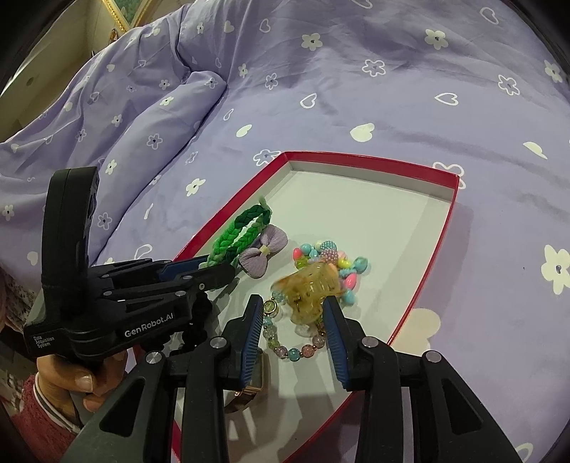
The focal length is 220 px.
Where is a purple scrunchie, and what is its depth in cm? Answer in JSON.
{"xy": [271, 240], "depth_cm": 19.3}
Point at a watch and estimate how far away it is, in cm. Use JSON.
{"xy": [240, 401], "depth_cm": 11.3}
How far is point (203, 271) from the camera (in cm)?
16.2
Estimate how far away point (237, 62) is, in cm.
43.5
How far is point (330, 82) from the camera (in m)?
0.306
